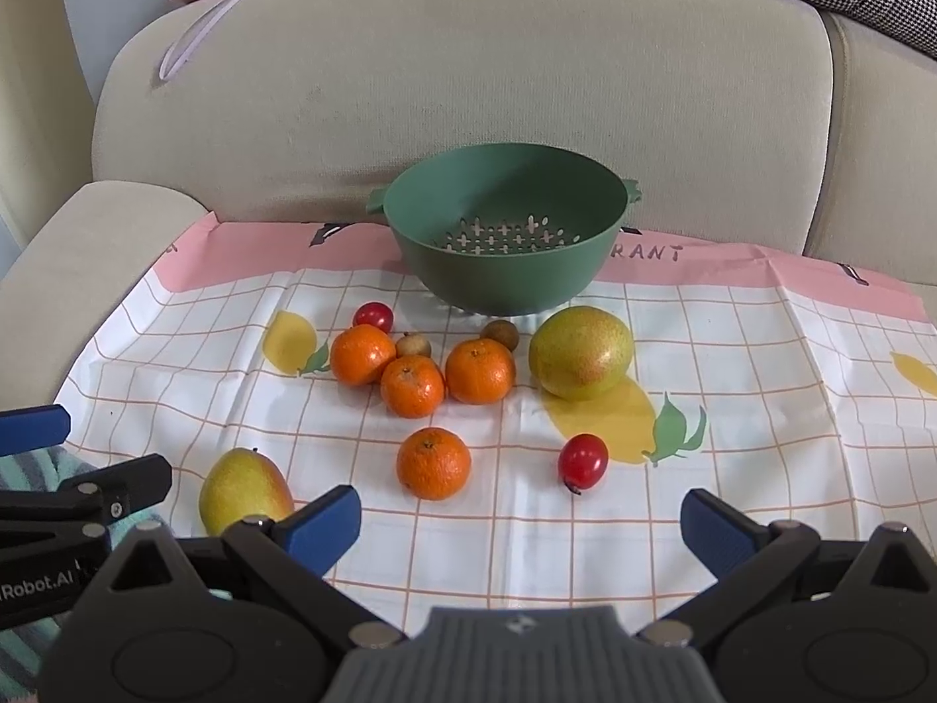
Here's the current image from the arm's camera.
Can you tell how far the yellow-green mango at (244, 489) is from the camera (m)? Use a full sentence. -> The yellow-green mango at (244, 489) lies at roughly 0.251 m from the camera.
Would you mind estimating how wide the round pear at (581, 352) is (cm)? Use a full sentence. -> A grasp on the round pear at (581, 352) requires a jaw opening of about 6.5 cm.
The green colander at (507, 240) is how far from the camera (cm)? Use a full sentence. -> From where the picture was taken, the green colander at (507, 240) is about 47.1 cm away.
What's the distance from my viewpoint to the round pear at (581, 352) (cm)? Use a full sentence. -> Measured from the camera, the round pear at (581, 352) is 31.2 cm away.
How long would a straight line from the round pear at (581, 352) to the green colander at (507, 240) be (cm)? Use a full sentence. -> Measured point to point, the round pear at (581, 352) and the green colander at (507, 240) are 20.3 cm apart.
